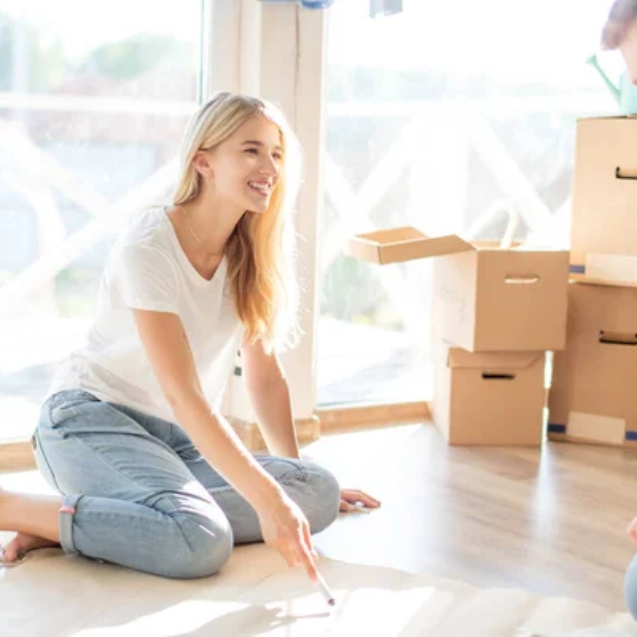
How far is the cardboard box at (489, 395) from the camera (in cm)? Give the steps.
Edges: (433, 395), (546, 395)
Real span ≈ 28.3 cm
Apparent span = 546 - 433 = 113 px
Focal length ≈ 1210 px
Depth = focal length * real span / apparent span = 1210 * 28.3 / 113 = 303.0 cm
